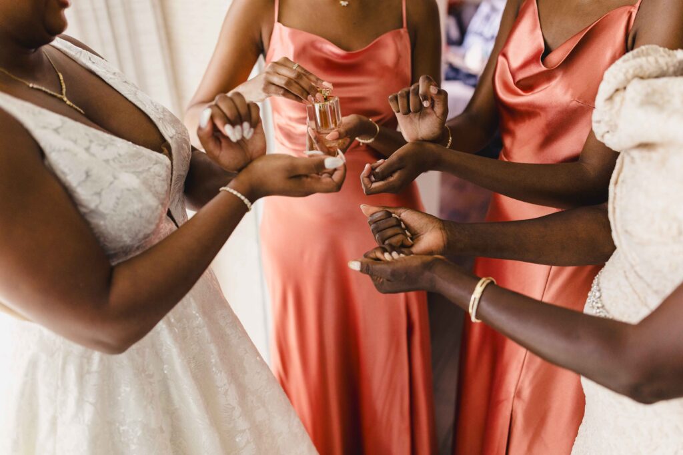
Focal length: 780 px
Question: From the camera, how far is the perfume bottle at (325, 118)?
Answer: 122.9 cm

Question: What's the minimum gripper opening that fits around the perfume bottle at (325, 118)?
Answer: 5.2 cm

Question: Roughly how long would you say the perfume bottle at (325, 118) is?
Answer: 10.2 cm

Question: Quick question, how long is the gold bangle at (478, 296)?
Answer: 5.6 cm

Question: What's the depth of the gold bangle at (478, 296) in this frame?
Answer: 96.9 cm

